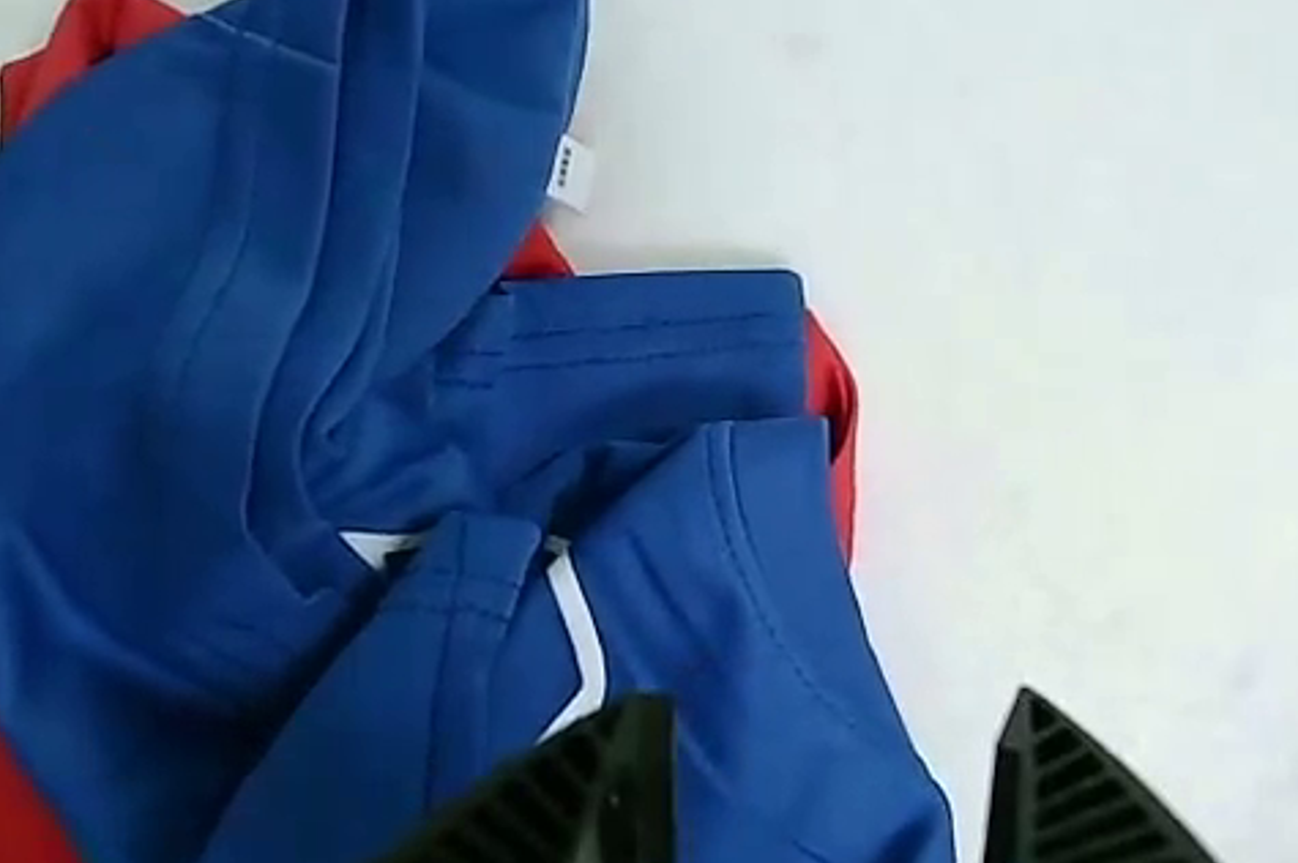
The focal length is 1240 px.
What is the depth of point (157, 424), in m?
0.192
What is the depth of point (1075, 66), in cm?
23.7
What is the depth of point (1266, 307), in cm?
23.5
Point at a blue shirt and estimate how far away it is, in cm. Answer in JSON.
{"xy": [271, 315], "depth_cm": 20.0}
